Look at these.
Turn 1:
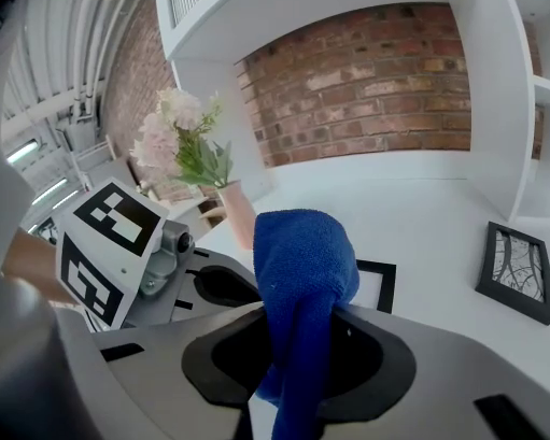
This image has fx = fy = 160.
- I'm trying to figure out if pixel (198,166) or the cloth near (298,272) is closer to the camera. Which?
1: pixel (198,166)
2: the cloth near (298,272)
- 2
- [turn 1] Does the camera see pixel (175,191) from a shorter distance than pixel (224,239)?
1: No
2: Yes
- 1
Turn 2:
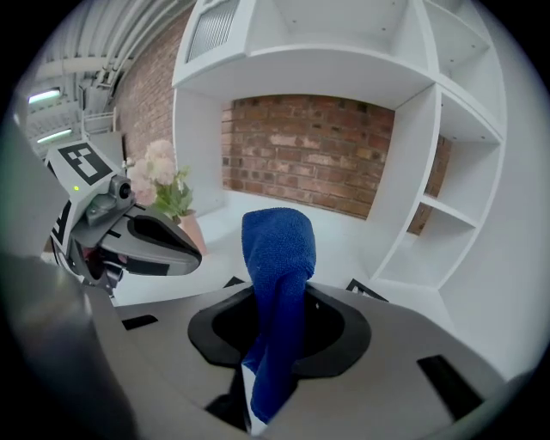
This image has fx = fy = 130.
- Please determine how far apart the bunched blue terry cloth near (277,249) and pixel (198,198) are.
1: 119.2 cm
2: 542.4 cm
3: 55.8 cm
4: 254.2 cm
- 3
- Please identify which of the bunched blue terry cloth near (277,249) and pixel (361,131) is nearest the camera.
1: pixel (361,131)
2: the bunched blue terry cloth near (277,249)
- 2
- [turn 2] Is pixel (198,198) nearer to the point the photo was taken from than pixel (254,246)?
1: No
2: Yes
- 1
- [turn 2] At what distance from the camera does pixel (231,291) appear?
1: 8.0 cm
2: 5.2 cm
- 1
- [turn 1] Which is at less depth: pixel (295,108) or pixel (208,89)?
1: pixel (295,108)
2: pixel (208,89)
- 2
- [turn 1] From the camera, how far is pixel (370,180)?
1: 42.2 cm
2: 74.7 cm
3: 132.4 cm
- 1
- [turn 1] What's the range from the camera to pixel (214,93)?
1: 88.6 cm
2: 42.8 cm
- 2
